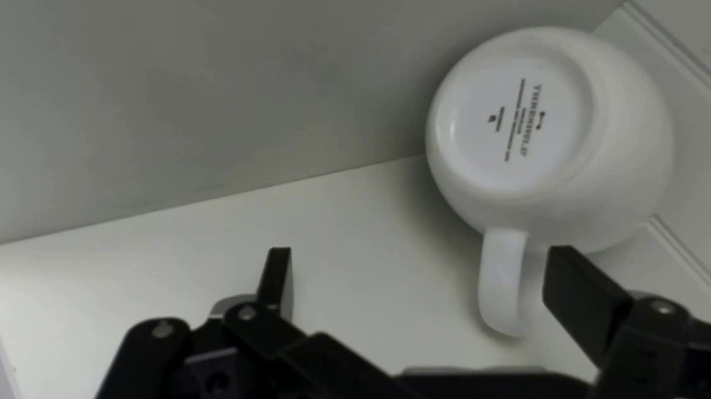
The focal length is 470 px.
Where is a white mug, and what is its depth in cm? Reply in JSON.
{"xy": [558, 143], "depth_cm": 17.0}
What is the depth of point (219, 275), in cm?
16.0
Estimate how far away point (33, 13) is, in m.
0.084
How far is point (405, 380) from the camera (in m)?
0.093
